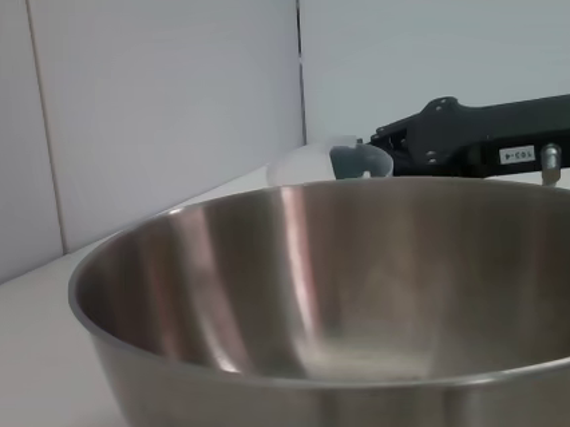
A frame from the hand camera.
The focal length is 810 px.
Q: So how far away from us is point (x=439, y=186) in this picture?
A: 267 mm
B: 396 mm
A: B
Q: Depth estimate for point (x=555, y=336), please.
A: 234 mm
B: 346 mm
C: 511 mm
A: B
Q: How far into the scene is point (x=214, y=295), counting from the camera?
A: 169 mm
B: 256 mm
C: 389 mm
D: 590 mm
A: C
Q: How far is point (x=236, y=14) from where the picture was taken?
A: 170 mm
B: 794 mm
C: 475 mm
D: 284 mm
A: B
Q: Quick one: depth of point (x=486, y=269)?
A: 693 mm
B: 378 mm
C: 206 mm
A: B
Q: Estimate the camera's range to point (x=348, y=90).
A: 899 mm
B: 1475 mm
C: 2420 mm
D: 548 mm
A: A
